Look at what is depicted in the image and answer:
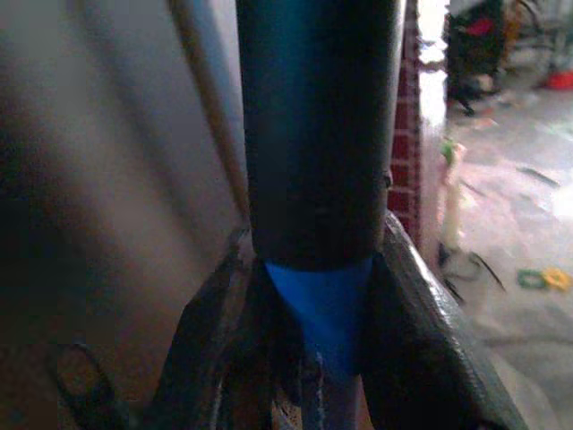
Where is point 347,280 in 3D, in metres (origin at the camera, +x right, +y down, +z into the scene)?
(0.011, 0.013, 0.065)

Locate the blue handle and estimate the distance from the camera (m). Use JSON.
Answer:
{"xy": [321, 314], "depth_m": 0.068}

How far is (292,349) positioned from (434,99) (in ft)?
2.020

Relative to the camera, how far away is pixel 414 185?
571mm

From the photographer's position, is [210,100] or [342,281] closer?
[342,281]

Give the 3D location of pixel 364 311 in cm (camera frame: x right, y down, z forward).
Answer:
(1.5, 2.0, 7.1)

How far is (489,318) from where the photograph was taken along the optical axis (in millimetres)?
1050

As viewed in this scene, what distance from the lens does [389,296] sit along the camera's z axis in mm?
66

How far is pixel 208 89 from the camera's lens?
680mm

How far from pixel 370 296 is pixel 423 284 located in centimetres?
1.0

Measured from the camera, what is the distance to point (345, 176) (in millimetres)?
58

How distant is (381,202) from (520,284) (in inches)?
51.17

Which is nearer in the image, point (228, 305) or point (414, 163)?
point (228, 305)

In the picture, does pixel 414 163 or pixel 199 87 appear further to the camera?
pixel 199 87

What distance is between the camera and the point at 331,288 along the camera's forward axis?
0.214 feet

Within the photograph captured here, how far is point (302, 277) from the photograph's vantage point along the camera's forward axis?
6.5cm

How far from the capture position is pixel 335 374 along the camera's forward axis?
0.240ft

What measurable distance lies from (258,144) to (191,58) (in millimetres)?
655
